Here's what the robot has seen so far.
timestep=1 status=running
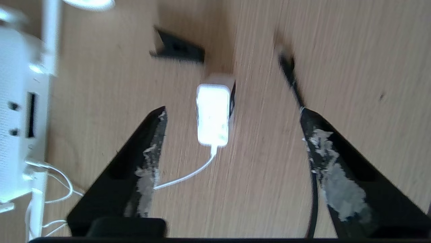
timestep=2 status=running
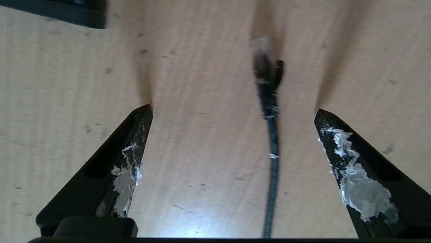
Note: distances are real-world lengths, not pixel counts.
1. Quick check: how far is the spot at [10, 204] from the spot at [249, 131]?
7 inches
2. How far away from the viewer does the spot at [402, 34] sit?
5 inches
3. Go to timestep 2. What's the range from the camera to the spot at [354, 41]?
5 inches
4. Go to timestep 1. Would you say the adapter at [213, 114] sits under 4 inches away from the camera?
nope
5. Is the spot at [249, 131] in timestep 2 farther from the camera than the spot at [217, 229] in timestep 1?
nope
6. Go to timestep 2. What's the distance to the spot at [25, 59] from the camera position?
5 inches
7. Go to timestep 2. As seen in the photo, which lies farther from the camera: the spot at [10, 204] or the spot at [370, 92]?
the spot at [10, 204]
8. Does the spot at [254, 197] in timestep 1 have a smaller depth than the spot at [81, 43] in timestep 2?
nope
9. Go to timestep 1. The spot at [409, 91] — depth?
9 inches
